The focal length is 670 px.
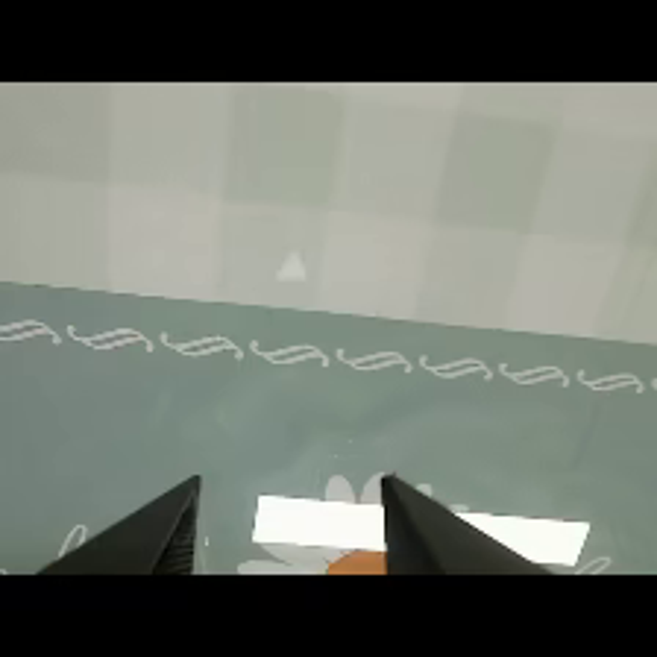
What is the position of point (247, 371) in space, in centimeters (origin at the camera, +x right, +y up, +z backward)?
(-1.5, -0.2, -27.5)

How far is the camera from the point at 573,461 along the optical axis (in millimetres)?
312

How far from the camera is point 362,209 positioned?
255mm

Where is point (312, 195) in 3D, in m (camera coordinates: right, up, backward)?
(0.010, 0.064, -0.251)

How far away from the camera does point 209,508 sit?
0.981 ft

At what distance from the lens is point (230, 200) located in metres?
0.248

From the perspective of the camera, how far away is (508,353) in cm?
28.6

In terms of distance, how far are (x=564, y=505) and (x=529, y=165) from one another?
0.532 feet

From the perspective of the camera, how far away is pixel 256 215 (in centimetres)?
25.1

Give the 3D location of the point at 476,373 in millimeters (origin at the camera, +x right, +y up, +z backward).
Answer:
(82, -3, -288)

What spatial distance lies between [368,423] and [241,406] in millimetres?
56

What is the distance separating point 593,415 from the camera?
303 mm

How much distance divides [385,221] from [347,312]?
0.127 ft

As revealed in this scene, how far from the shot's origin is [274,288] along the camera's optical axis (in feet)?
0.864

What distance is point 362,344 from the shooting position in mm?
277

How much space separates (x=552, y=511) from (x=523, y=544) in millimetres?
21

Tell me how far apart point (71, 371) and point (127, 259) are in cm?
5.1

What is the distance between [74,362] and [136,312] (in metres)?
0.032
